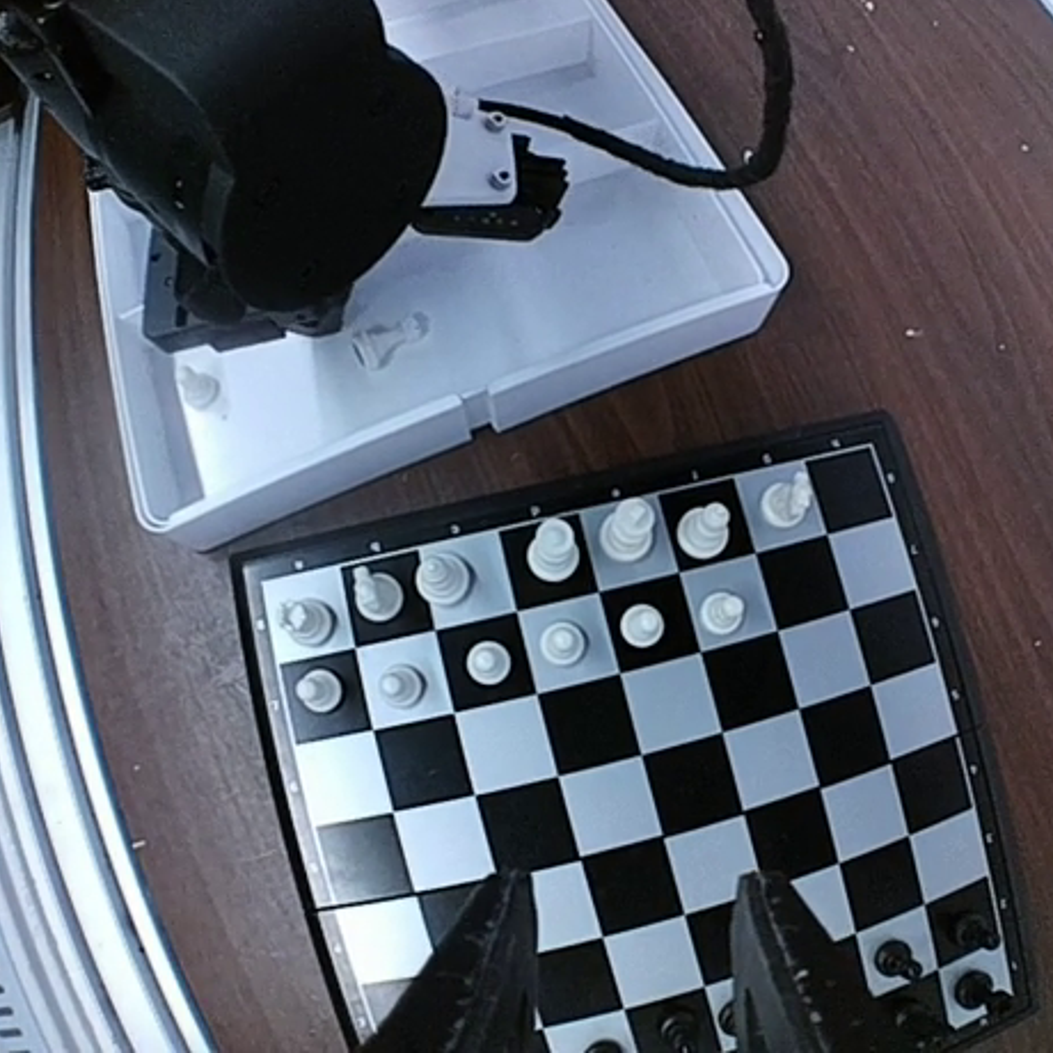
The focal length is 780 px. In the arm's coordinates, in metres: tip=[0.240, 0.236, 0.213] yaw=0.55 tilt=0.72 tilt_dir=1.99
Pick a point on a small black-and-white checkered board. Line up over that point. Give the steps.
Small black-and-white checkered board: at (802, 745)
Going straight down, the gripper lands at: (577, 799)
Offset right in the image ≈ 0.086 m
Offset up in the image ≈ 0.018 m
Image right, in the arm's axes = (cos(yaw), sin(yaw)) = (cos(0.55), sin(0.55)) = (0.853, 0.523)
Image up, in the arm's axes = (-sin(yaw), cos(yaw)) = (-0.523, 0.853)
Move = offset right * image right + offset up * image up = 0.086 * (0.853, 0.523) + 0.018 * (-0.523, 0.853) = (0.064, 0.060) m
Target = tip + move = (0.240, 0.236) + (0.064, 0.060) = (0.304, 0.296) m
Length of the move = sqrt(0.064^2 + 0.060^2) = 0.088 m
Lined up before the move (within 0.02 m)? 0.088 >= 0.02, so no
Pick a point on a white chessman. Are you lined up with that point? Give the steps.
White chessman: at (628, 532)
Going straight down, the gripper lands at: (577, 799)
Offset right in the image ≈ 0.017 m
Offset up in the image ≈ 0.094 m
Image right, in the arm's axes = (cos(yaw), sin(yaw)) = (cos(0.55), sin(0.55)) = (0.853, 0.523)
Image up, in the arm's axes = (-sin(yaw), cos(yaw)) = (-0.523, 0.853)
Move = offset right * image right + offset up * image up = 0.017 * (0.853, 0.523) + 0.094 * (-0.523, 0.853) = (-0.035, 0.089) m
Target = tip + move = (0.240, 0.236) + (-0.035, 0.089) = (0.205, 0.325) m
Length of the move = sqrt((-0.035)^2 + 0.089^2) = 0.096 m
Lined up (within 0.02 m)? 0.096 >= 0.02, so no
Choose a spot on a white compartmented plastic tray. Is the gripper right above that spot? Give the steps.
White compartmented plastic tray: at (653, 273)
Going straight down, the gripper lands at: (577, 799)
Offset right in the image ≈ 0.034 m
Offset up in the image ≈ 0.224 m
Image right, in the arm's axes = (cos(yaw), sin(yaw)) = (cos(0.55), sin(0.55)) = (0.853, 0.523)
Image up, in the arm's axes = (-sin(yaw), cos(yaw)) = (-0.523, 0.853)
Move = offset right * image right + offset up * image up = 0.034 * (0.853, 0.523) + 0.224 * (-0.523, 0.853) = (-0.088, 0.209) m
Target = tip + move = (0.240, 0.236) + (-0.088, 0.209) = (0.152, 0.445) m
Length of the move = sqrt((-0.088)^2 + 0.209^2) = 0.227 m
Lined up (within 0.02 m)? 0.227 >= 0.02, so no
